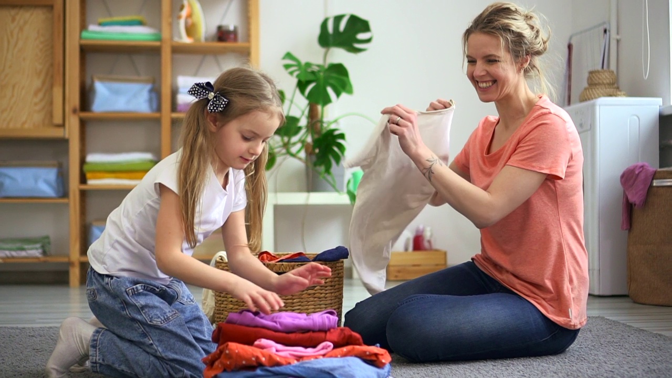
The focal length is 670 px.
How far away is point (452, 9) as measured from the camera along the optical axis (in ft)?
14.4

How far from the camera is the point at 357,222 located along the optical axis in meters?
2.25

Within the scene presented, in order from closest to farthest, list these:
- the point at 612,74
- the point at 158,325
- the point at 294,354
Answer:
the point at 294,354
the point at 158,325
the point at 612,74

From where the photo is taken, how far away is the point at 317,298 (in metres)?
2.16

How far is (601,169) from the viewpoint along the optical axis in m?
3.27

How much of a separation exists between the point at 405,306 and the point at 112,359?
0.77 meters

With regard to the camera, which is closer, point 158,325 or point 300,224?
point 158,325

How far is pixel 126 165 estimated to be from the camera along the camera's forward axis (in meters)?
3.86

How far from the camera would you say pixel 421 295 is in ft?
6.23

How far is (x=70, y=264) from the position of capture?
388 centimetres

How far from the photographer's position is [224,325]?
1.44m

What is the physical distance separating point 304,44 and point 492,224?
2.62 m

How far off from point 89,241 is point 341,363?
308 cm

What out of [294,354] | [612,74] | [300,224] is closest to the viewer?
[294,354]

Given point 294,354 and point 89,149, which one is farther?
point 89,149

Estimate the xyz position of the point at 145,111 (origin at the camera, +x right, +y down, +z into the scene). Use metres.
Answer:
(-1.11, -0.45, 3.92)

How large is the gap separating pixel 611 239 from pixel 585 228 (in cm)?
14

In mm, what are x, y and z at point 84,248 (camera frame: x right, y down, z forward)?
(-1512, 359, 4062)

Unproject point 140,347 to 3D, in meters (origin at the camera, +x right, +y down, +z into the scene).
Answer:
(-0.47, 0.38, 1.62)

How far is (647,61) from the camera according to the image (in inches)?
144

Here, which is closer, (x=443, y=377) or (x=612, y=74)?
(x=443, y=377)

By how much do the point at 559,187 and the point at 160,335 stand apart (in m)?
1.10

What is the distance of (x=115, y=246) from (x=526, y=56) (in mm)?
1212
